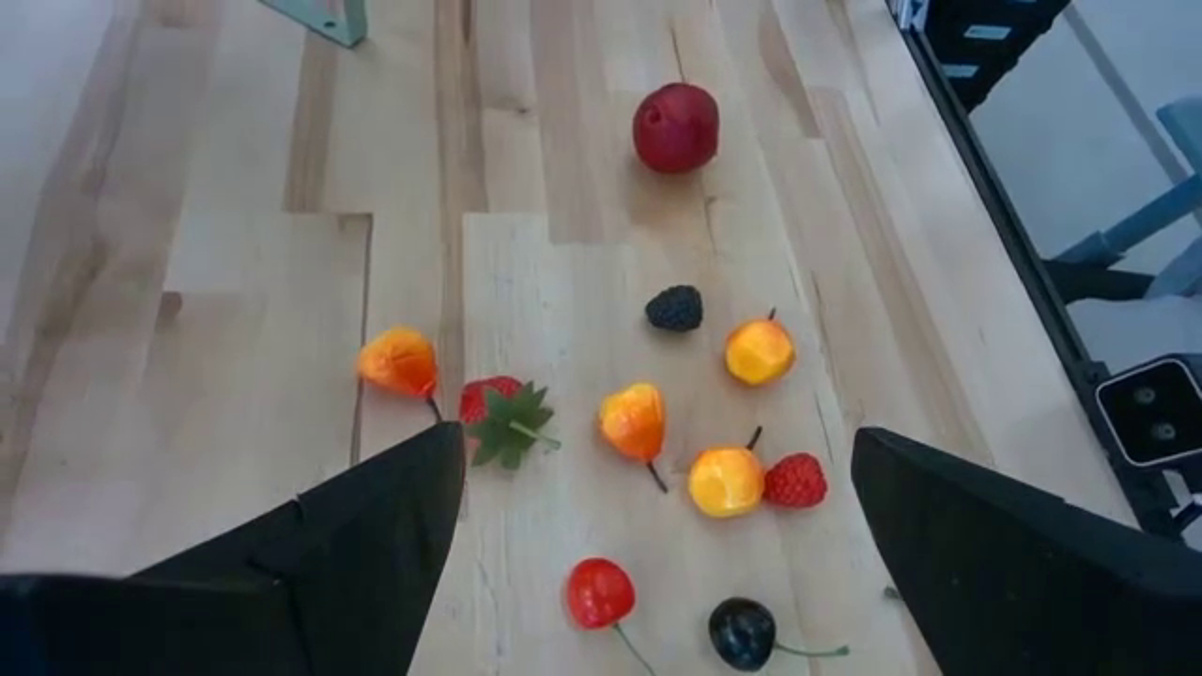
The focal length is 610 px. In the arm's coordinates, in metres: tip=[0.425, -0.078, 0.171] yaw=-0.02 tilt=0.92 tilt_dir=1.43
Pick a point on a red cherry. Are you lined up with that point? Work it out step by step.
Red cherry: pixel (598, 581)
Where the gripper would land if lowered straight down: (575, 593)
Gap right in the image ≈ 0.008 m
Gap up in the image ≈ 0.004 m
Image right, in the arm's axes = (cos(yaw), sin(yaw)) = (cos(-0.02), sin(-0.02)) = (1.000, -0.020)
Image up, in the arm's axes = (-sin(yaw), cos(yaw)) = (0.020, 1.000)
Move = gap right · image right + gap up · image up = 0.008 · (1.000, -0.020) + 0.004 · (0.020, 1.000) = (0.008, 0.004) m
Goal = tip + move = (0.425, -0.078) + (0.008, 0.004) = (0.433, -0.074) m
Distance to move = √(0.008² + 0.004²) = 0.009 m
Lined up (within 0.02 m)? 0.009 < 0.02, so yes
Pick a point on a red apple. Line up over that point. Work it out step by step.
Red apple: pixel (678, 111)
Where the gripper would land if lowered straight down: (575, 593)
Gap right in the image ≈ 0.042 m
Gap up in the image ≈ 0.223 m
Image right, in the arm's axes = (cos(yaw), sin(yaw)) = (cos(-0.02), sin(-0.02)) = (1.000, -0.020)
Image up, in the arm's axes = (-sin(yaw), cos(yaw)) = (0.020, 1.000)
Move = gap right · image right + gap up · image up = 0.042 · (1.000, -0.020) + 0.223 · (0.020, 1.000) = (0.046, 0.222) m
Goal = tip + move = (0.425, -0.078) + (0.046, 0.222) = (0.471, 0.144) m
Distance to move = √(0.046² + 0.222²) = 0.227 m
Already lined up (within 0.02 m)? 0.227 ≥ 0.02, so no
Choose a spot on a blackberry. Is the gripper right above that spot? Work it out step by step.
Blackberry: pixel (673, 308)
Where the gripper would land if lowered straight down: (575, 593)
Gap right in the image ≈ 0.042 m
Gap up in the image ≈ 0.125 m
Image right, in the arm's axes = (cos(yaw), sin(yaw)) = (cos(-0.02), sin(-0.02)) = (1.000, -0.020)
Image up, in the arm's axes = (-sin(yaw), cos(yaw)) = (0.020, 1.000)
Move = gap right · image right + gap up · image up = 0.042 · (1.000, -0.020) + 0.125 · (0.020, 1.000) = (0.045, 0.124) m
Goal = tip + move = (0.425, -0.078) + (0.045, 0.124) = (0.470, 0.046) m
Distance to move = √(0.045² + 0.124²) = 0.132 m
Lined up (within 0.02 m)? 0.132 ≥ 0.02, so no
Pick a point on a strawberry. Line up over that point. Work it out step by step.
Strawberry: pixel (795, 481)
Where the gripper would land if lowered straight down: (575, 593)
Gap right in the image ≈ 0.092 m
Gap up in the image ≈ 0.046 m
Image right, in the arm's axes = (cos(yaw), sin(yaw)) = (cos(-0.02), sin(-0.02)) = (1.000, -0.020)
Image up, in the arm's axes = (-sin(yaw), cos(yaw)) = (0.020, 1.000)
Move = gap right · image right + gap up · image up = 0.092 · (1.000, -0.020) + 0.046 · (0.020, 1.000) = (0.093, 0.044) m
Goal = tip + move = (0.425, -0.078) + (0.093, 0.044) = (0.518, -0.034) m
Distance to move = √(0.093² + 0.044²) = 0.103 m
Already lined up (within 0.02 m)? 0.103 ≥ 0.02, so no
